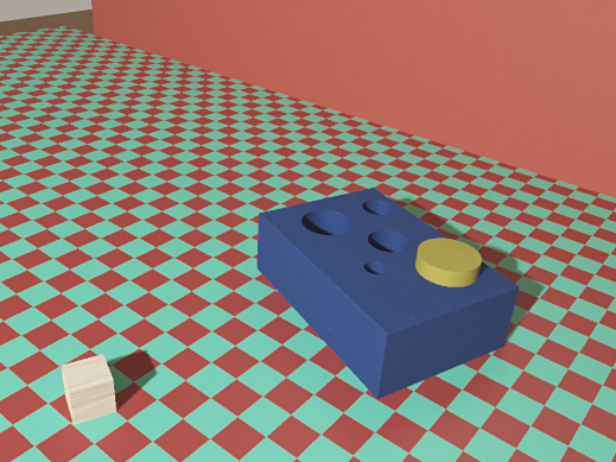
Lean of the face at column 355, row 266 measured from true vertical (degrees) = 90
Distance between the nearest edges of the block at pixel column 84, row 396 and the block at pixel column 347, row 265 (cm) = 18.0
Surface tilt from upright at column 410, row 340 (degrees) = 0
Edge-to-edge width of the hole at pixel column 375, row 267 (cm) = 2.0
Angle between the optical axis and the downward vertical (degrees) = 60
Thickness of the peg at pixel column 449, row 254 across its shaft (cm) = 5.4
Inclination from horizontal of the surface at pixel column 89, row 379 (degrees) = 1
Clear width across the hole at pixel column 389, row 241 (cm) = 4.0
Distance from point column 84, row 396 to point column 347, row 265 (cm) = 23.1
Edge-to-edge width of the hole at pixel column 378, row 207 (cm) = 3.3
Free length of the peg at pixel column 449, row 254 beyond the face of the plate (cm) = 1.5
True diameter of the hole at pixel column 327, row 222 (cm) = 4.9
